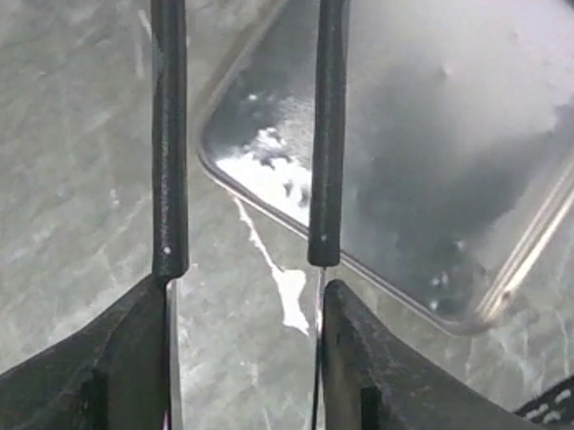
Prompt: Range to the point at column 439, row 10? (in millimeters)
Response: 345 mm

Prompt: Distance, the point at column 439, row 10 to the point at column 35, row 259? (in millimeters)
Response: 223 mm

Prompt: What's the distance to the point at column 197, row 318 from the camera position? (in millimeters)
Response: 340 mm

